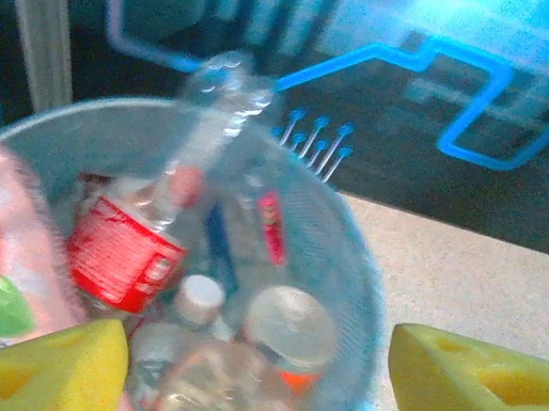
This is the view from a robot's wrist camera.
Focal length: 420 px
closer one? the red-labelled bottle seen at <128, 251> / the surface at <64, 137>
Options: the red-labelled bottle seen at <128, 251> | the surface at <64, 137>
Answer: the red-labelled bottle seen at <128, 251>
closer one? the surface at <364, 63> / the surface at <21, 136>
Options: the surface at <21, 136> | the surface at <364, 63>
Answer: the surface at <21, 136>
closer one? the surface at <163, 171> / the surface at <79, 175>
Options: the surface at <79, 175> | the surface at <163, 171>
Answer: the surface at <163, 171>
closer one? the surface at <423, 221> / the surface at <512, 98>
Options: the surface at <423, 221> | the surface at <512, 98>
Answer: the surface at <512, 98>
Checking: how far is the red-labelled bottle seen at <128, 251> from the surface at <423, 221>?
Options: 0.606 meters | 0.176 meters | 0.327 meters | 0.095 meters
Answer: 0.606 meters
